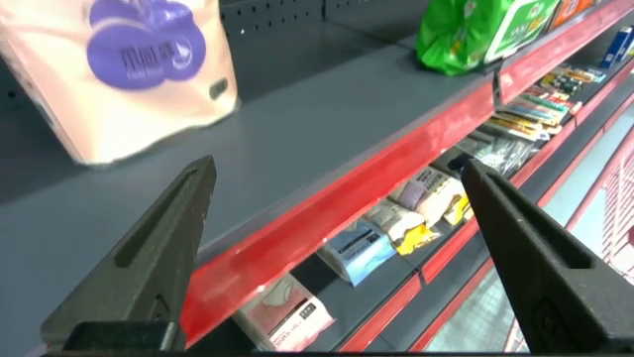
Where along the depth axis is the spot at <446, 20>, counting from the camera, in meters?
Approx. 0.360 meters
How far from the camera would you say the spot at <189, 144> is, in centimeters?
Approx. 29.9 centimeters
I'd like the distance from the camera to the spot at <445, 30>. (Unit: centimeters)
Approx. 37.0 centimeters
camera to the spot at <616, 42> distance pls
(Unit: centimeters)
Approx. 129.5 centimeters
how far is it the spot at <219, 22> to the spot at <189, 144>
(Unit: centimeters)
Approx. 10.9 centimeters
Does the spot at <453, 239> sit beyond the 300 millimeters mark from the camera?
Yes
